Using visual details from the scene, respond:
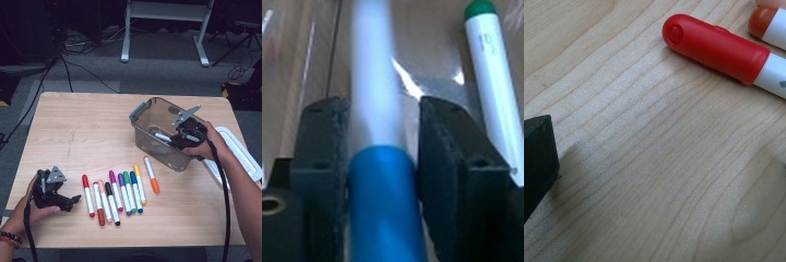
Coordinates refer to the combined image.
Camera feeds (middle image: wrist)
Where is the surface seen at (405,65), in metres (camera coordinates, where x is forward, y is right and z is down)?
(0.206, 0.005, -0.031)

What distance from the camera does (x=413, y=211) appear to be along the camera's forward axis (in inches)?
3.58

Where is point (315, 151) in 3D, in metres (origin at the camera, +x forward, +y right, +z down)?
(0.080, -0.015, 0.004)

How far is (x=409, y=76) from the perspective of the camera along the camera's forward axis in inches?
8.08

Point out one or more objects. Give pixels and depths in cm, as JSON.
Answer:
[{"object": "blue-capped marker", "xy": [383, 242], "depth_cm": 8.3}]

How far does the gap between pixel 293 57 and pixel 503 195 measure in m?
0.145

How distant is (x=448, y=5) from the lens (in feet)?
0.715

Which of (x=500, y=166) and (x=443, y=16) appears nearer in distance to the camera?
(x=500, y=166)

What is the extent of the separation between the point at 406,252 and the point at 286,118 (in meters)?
0.123

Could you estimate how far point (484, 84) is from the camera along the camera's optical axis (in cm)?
19.6

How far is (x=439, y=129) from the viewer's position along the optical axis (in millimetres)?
89

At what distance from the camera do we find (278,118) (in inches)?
7.54

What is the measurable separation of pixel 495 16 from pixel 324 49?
80mm

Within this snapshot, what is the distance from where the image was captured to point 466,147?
0.268 ft

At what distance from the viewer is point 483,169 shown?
0.247 ft

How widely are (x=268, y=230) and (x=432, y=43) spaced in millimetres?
164
